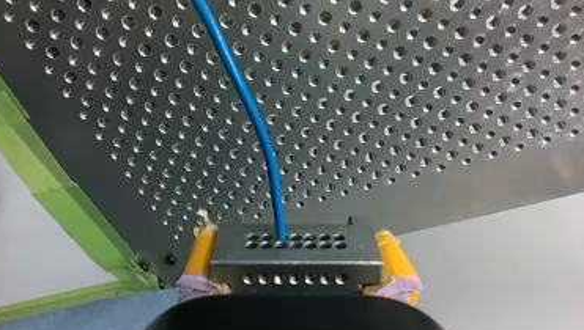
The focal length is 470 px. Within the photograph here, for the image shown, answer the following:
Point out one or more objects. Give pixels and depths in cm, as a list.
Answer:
- grey perforated metal connector block [296,266]: 12.0 cm

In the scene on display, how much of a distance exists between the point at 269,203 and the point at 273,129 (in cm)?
7.7

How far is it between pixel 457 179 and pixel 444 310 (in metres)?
0.189

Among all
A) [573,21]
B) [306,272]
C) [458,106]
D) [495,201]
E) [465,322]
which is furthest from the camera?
[465,322]

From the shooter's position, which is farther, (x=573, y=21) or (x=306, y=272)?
(x=573, y=21)

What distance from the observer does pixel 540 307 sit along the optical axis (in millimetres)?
505

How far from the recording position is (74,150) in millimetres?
372

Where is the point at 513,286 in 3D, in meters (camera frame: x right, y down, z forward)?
(0.226, 0.124, 0.483)

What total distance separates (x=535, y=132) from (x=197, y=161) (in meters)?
0.263

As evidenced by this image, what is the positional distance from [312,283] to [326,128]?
24.5 cm

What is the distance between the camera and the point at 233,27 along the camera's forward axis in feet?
1.015

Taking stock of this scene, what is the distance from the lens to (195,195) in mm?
404

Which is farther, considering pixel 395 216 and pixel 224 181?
pixel 395 216

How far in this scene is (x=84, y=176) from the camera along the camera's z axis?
0.389 m

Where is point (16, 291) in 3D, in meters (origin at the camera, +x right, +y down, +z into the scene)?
(-0.289, 0.133, 0.495)

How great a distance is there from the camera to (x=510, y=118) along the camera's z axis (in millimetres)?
354

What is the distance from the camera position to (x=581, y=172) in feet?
1.269

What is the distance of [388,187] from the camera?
0.397 metres
